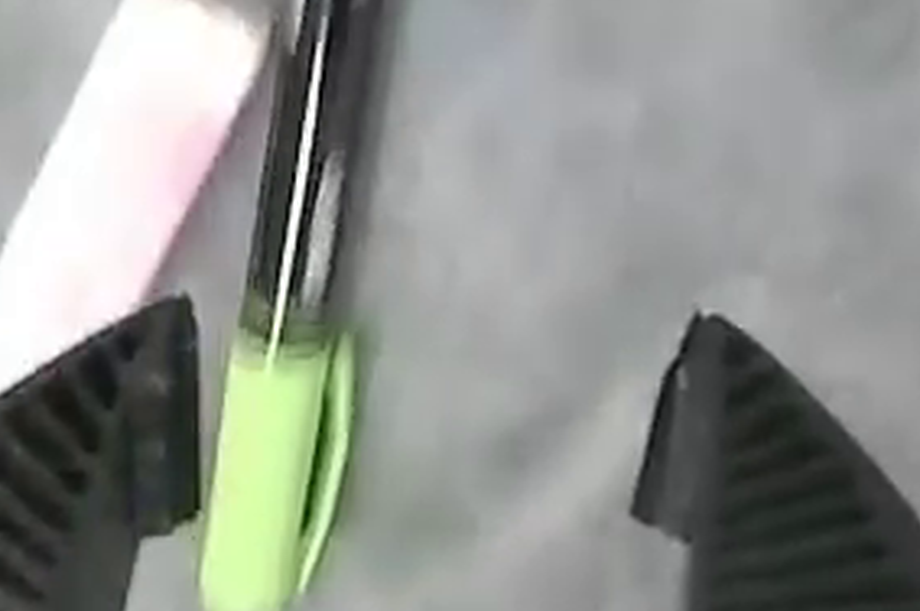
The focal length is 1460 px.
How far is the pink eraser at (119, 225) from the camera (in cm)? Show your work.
True span ≈ 1.8 cm
Endpoints: (33, 182), (167, 249)
Apparent span = √((167 − 33)² + (249 − 182)²) = 150 px
Distance from the camera = focal length × true span ÷ apparent span = 1460 × 1.8 ÷ 150 = 17.5 cm
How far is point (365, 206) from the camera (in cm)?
18.0
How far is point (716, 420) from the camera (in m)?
0.11
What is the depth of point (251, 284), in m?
0.18
